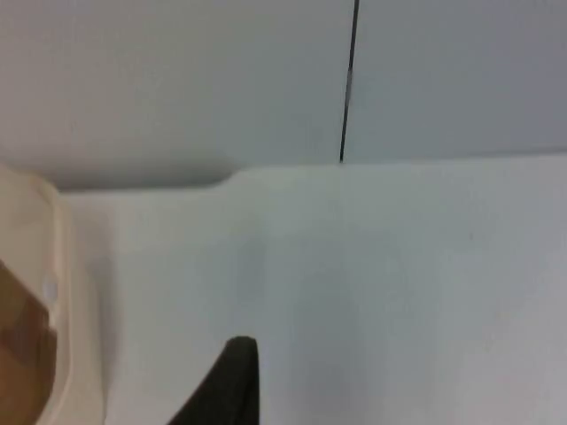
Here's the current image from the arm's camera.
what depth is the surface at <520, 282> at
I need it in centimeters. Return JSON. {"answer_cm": 53.8}
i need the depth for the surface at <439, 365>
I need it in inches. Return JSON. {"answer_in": 19.3}
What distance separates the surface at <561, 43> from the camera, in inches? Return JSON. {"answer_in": 19.7}
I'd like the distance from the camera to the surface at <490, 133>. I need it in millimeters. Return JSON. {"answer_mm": 611}
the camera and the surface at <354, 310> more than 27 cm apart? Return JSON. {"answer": true}
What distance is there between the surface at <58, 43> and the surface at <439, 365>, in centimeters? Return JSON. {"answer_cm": 44.4}
